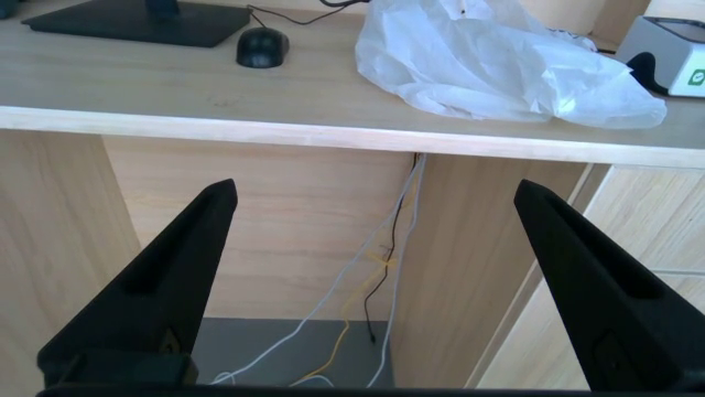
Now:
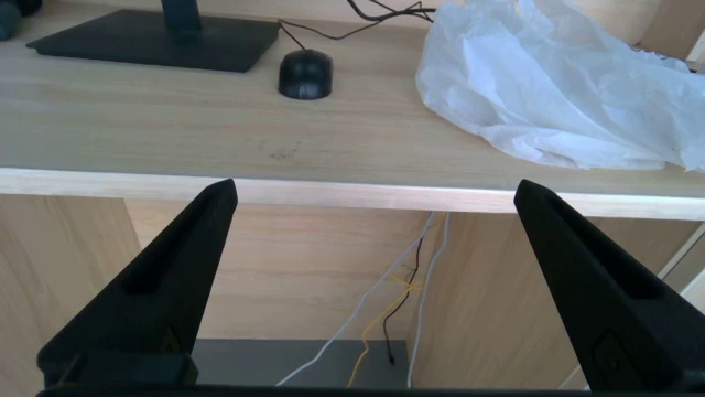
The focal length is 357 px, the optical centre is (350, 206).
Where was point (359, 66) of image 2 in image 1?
[315, 45]
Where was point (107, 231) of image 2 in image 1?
[98, 204]
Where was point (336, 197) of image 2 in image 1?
[264, 135]
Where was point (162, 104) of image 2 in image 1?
[134, 69]
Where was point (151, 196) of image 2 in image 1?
[116, 132]
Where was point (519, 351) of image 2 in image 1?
[467, 308]
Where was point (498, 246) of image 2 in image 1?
[453, 216]
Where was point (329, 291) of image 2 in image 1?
[310, 270]
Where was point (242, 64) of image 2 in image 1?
[209, 40]
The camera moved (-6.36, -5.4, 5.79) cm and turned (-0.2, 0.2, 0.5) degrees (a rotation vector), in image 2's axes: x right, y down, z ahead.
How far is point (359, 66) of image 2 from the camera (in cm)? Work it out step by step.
In image 1: (315, 45)
Lens distortion: small
With the camera's turn undone = (315, 45) rotated by (0.2, -0.2, -0.5) degrees = (312, 44)
Disparity in x = 312 - 359 = -47 px
Pixels from centre = 312 - 350 = -38 px
Depth = (focal length * move right - pixels from centre * move ahead) / disparity = (357 * (-6.36) - (-38) * 5.79) / (-47) = (-2270.52 - (-220.02)) / (-47) = -2050.5 / (-47) = 43.6 cm
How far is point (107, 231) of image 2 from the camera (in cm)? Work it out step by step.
In image 1: (98, 204)
Lens distortion: small
With the camera's turn undone = (98, 204) rotated by (0.2, -0.2, -0.5) degrees = (96, 205)
Disparity in y = 205 - 231 = -26 px
Pixels from centre = 205 - 206 = -1 px
Depth = (focal length * move down - pixels from centre * move ahead) / disparity = (357 * (-5.4) - (-1) * 5.79) / (-26) = (-1927.8 - (-5.79)) / (-26) = -1922.01 / (-26) = 73.9 cm
